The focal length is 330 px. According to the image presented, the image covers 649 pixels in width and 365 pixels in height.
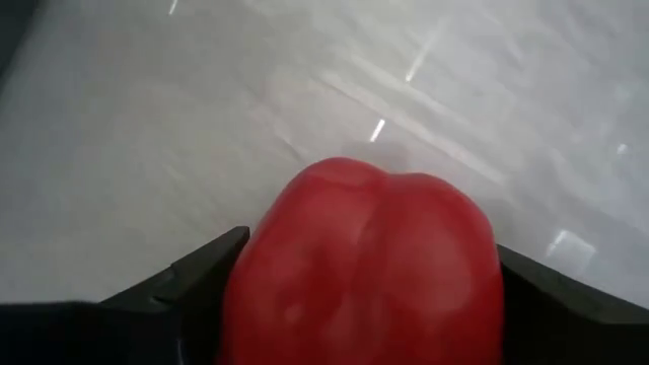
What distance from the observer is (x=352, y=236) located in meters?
0.07

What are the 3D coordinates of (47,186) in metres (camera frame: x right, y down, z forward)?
(-0.131, 0.001, 0.153)

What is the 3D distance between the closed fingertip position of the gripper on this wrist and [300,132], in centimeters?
5.4

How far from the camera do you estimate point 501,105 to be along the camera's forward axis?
129 millimetres

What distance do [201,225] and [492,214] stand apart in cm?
12.2

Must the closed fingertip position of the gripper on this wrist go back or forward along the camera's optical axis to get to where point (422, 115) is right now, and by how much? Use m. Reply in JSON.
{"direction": "forward", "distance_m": 0.023}

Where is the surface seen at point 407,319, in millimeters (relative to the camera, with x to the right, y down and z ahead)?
(15, 26, 62)

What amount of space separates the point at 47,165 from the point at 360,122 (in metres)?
0.15

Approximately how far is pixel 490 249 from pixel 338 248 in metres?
0.04

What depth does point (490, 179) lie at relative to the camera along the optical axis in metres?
0.13

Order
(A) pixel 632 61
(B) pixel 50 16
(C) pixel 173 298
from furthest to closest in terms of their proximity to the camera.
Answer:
1. (B) pixel 50 16
2. (A) pixel 632 61
3. (C) pixel 173 298

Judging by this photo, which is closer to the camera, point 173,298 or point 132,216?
point 173,298

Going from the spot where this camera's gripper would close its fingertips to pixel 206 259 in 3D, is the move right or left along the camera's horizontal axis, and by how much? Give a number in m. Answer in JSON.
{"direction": "left", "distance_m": 0.039}

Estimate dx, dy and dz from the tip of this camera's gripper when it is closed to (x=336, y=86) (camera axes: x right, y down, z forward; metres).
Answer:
(-0.006, -0.059, 0.027)

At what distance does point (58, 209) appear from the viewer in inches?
6.02

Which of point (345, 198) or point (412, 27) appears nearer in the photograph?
point (345, 198)

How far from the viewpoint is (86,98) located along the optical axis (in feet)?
0.49

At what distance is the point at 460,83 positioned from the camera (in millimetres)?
130

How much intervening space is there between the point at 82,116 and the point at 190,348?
138 mm

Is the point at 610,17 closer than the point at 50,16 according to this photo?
Yes

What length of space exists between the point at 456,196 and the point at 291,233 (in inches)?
1.57

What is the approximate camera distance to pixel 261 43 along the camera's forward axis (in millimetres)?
139

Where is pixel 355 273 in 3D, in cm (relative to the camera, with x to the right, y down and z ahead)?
(0.6, 1.8, 6.7)

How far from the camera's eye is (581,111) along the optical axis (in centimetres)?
12.5

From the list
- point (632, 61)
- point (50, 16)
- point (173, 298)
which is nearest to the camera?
point (173, 298)

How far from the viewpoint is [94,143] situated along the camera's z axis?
15.0cm

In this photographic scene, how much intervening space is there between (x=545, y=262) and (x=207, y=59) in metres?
0.16
